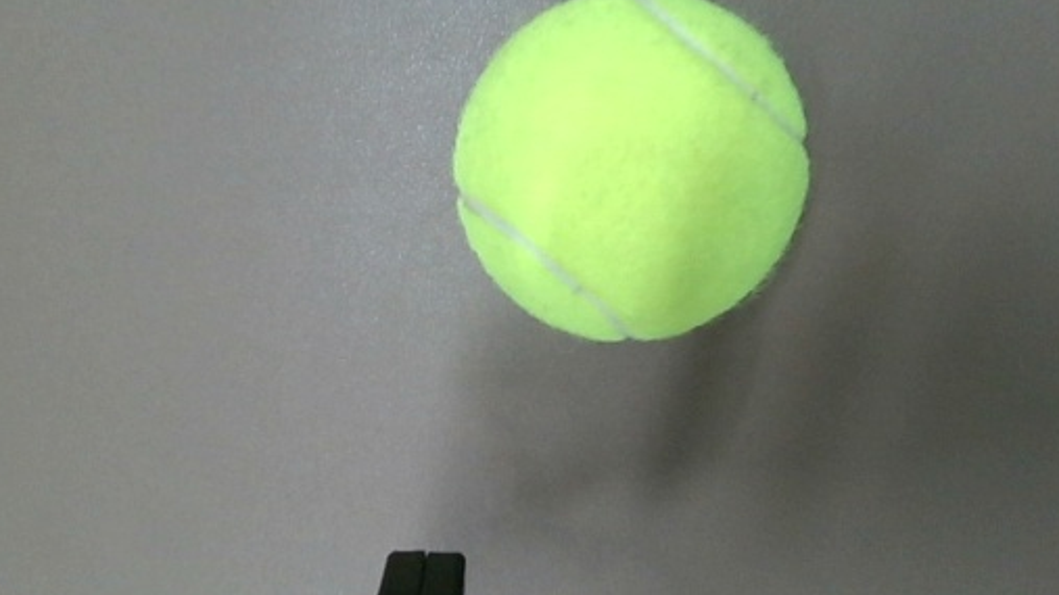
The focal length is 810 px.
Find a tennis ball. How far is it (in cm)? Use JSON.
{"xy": [631, 153], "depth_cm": 12.3}
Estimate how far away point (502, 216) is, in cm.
13.4
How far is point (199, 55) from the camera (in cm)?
18.6
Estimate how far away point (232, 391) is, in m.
0.201
